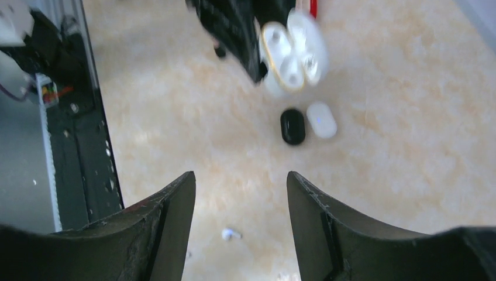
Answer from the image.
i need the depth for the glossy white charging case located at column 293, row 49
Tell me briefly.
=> Depth: 17.7 cm.
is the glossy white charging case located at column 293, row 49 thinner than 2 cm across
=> No.
